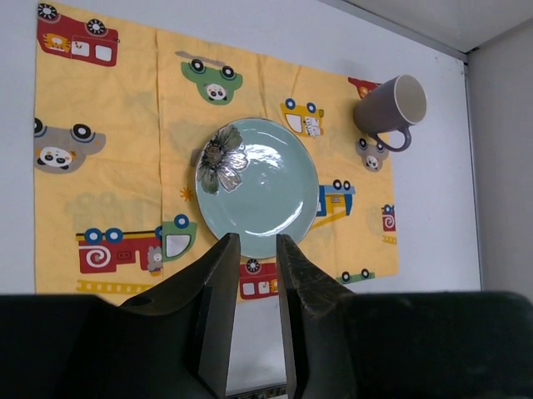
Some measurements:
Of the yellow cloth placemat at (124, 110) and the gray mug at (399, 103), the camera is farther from the gray mug.
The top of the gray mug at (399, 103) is 101 mm above the table.
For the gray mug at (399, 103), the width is 94 mm.
